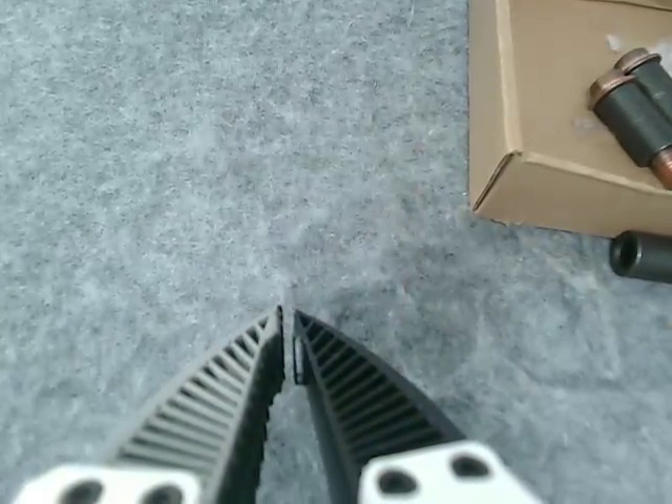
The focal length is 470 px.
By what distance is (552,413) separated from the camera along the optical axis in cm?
15.0

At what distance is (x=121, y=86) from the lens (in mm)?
195

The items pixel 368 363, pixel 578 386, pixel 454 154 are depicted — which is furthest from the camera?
pixel 454 154

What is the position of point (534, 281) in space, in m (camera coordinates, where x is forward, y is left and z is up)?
(0.167, -0.070, -0.009)

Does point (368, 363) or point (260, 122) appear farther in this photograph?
point (260, 122)

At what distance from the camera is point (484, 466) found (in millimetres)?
77

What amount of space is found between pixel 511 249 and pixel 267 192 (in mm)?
92

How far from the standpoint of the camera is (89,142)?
0.609 feet

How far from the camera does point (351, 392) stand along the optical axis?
0.328ft

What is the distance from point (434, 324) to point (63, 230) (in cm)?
13.6

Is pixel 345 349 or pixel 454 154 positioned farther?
pixel 454 154

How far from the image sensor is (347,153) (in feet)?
0.597

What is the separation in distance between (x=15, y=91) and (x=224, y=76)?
0.284 feet

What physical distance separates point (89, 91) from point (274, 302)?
0.120 meters

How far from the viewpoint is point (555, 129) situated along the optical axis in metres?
0.192

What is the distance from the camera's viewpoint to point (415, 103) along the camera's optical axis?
0.623 ft

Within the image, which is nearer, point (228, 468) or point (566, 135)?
point (228, 468)

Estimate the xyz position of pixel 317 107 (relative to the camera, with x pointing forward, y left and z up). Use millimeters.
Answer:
(189, 7, 59)

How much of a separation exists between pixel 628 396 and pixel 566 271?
0.146ft

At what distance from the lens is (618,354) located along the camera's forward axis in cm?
15.7

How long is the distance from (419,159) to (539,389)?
3.60 inches

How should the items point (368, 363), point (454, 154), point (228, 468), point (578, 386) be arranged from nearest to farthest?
point (228, 468)
point (368, 363)
point (578, 386)
point (454, 154)

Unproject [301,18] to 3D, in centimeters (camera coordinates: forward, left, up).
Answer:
(20.5, 1.4, 10.2)
